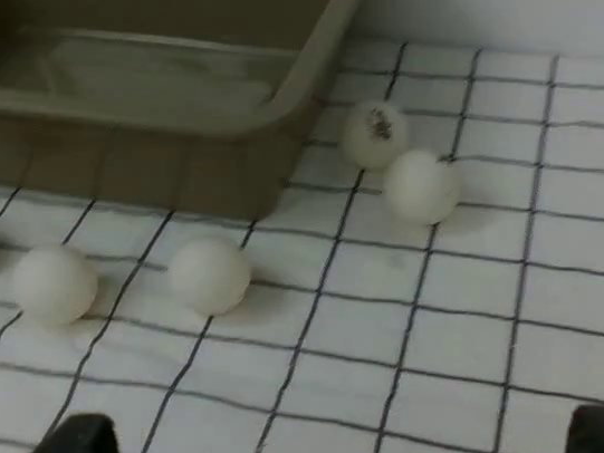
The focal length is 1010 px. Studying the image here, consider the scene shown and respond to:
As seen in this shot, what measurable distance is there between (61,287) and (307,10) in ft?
0.736

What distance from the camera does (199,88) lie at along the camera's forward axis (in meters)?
0.572

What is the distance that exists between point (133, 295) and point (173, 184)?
0.183ft

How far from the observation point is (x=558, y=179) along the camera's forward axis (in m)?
0.485

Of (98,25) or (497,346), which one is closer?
(497,346)

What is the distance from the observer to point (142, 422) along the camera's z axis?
1.365ft

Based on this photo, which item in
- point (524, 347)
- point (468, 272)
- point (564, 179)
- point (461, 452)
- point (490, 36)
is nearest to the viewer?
point (461, 452)

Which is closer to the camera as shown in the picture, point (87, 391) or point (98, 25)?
point (87, 391)

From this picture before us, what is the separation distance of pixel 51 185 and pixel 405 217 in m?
0.181

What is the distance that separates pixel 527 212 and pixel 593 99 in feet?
0.296

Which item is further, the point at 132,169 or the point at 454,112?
the point at 454,112

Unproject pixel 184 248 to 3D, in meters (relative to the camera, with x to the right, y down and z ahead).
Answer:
(-0.052, 0.010, 0.452)

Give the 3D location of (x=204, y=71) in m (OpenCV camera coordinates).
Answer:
(-0.056, -0.089, 0.581)

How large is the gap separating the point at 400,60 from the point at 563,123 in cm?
10.4

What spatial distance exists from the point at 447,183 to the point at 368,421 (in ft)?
0.414

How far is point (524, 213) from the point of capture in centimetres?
47.1

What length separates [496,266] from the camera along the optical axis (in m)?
0.450

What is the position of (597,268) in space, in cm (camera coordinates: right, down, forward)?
(12.9, 1.8, 44.3)

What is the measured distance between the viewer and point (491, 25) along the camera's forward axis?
1.898ft

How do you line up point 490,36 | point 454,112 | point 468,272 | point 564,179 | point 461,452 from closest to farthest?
point 461,452, point 468,272, point 564,179, point 454,112, point 490,36

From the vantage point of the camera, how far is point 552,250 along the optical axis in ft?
1.487

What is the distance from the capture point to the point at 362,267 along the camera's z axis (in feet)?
1.506

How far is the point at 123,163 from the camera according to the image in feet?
1.563
